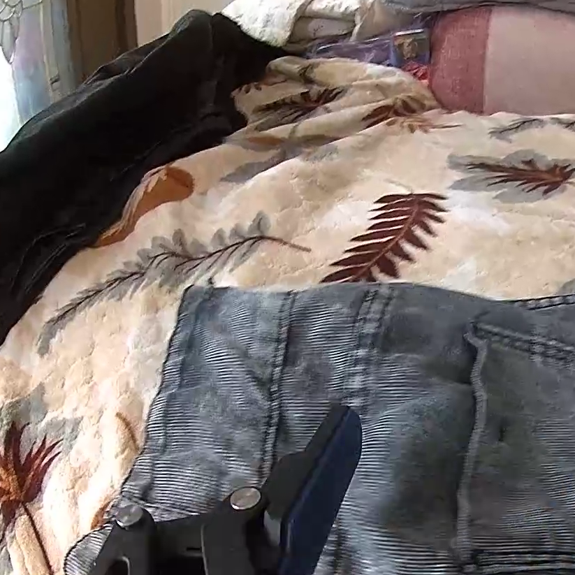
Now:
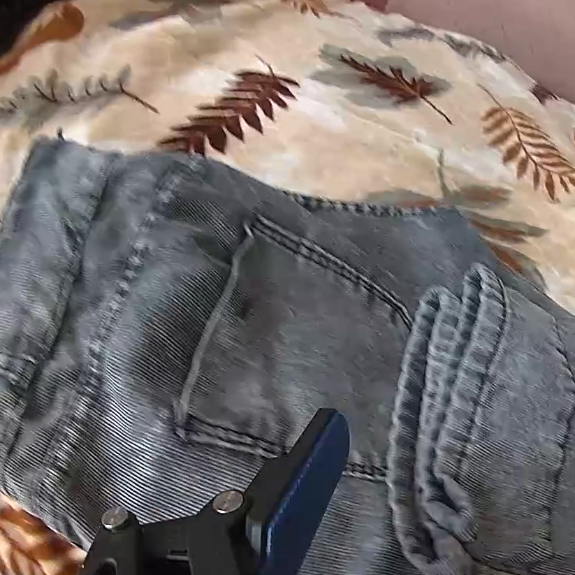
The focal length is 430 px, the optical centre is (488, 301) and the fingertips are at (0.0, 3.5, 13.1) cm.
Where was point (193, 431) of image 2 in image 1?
[484, 564]
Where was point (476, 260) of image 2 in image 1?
out of view
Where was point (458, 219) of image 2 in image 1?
out of view
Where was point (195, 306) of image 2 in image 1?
[448, 439]
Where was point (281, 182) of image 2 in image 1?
[474, 292]
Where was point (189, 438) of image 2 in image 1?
[481, 572]
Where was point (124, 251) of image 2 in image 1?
[334, 393]
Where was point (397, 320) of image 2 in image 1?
out of view
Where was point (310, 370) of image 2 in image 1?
out of view
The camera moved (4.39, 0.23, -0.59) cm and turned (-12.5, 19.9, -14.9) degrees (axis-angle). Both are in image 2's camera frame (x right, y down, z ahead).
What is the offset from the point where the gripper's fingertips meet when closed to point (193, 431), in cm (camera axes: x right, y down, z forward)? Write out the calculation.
Match in image 1: (484, 564)
Lens distortion: too large to triangulate
Depth ≈ 11.8 cm
Right of the camera ≈ -10.2 cm
Down from the camera ≈ 4.5 cm
Offset = (right, down, depth) − fingertips = (-10.2, 4.5, 11.8) − (0.0, 3.5, 13.1) = (-10.2, 1.0, -1.3) cm
Between the fingers? no
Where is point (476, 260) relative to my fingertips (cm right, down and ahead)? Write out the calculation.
Match in image 1: out of view, so can't triangulate
Depth ≈ 27.5 cm
Right of the camera = (x − centre x) × depth ÷ focal length = (476 − 488) × 27.5 ÷ 430 = -0.8 cm
Down from the camera = (y − centre y) × depth ÷ focal length = (260 − 301) × 27.5 ÷ 430 = -2.6 cm
Offset = (right, down, depth) − fingertips = (-0.8, -2.6, 27.5) − (0.0, 3.5, 13.1) = (-0.8, -6.1, 14.4) cm
Between the fingers? no
